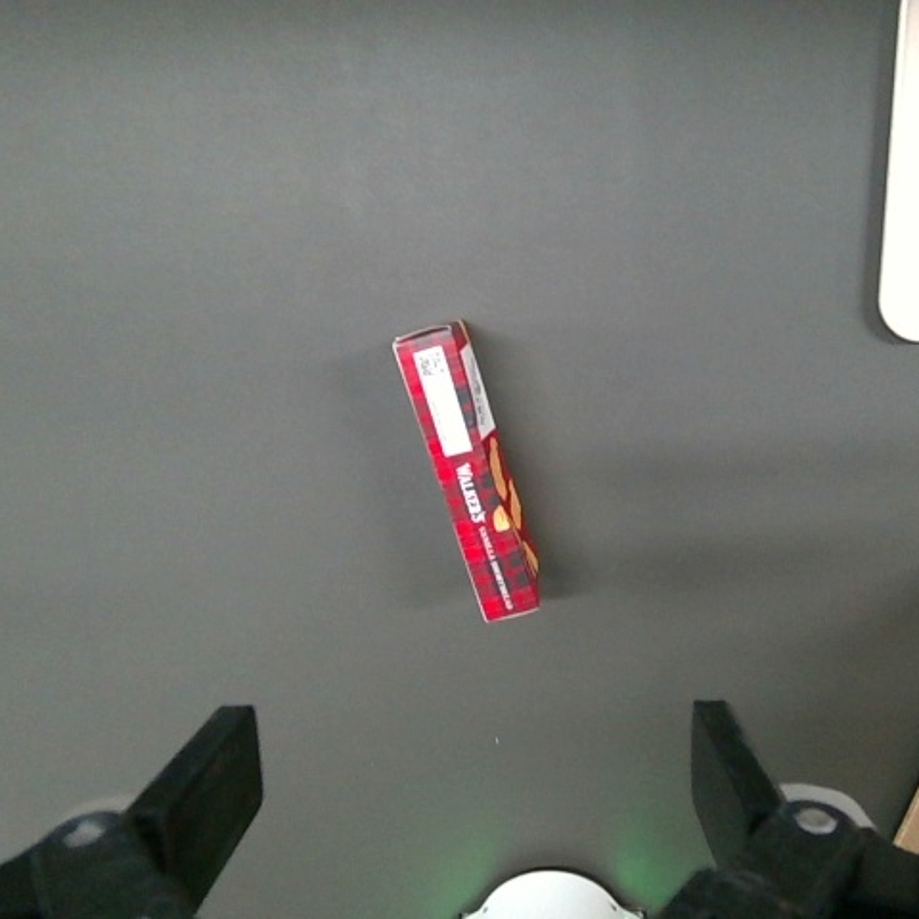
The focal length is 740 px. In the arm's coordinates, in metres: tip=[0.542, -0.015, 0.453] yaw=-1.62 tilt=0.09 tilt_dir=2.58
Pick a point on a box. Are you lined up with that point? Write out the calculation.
Box: at (435, 358)
Where the gripper would land: (529, 400)
Error right in the picture ≈ -0.060 m
Error up in the picture ≈ 0.042 m
Picture right, in the arm's axes = (cos(yaw), sin(yaw)) = (cos(-1.62), sin(-1.62)) = (-0.049, -0.999)
Picture up, in the arm's axes = (-sin(yaw), cos(yaw)) = (0.999, -0.049)
Move = error right · picture right + error up · picture up = -0.060 · (-0.049, -0.999) + 0.042 · (0.999, -0.049) = (0.045, 0.058) m
Goal = tip + move = (0.542, -0.015) + (0.045, 0.058) = (0.587, 0.043) m
Length of the move = √(0.045² + 0.058²) = 0.073 m
Lined up (within 0.02 m)? 0.073 ≥ 0.02, so no
